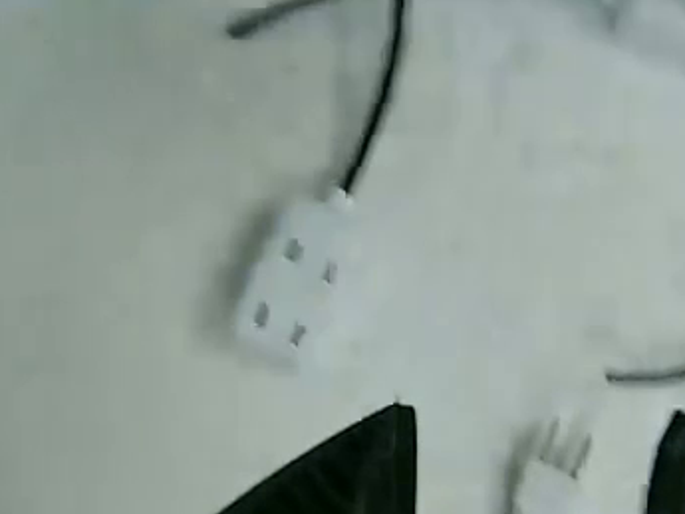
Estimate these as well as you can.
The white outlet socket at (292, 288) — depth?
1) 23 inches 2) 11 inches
2
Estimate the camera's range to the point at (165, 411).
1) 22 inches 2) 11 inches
2
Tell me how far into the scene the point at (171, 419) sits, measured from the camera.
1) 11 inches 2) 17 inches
1
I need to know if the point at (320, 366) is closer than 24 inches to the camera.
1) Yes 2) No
1
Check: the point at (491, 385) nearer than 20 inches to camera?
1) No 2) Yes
2
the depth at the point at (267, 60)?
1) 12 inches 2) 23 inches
1
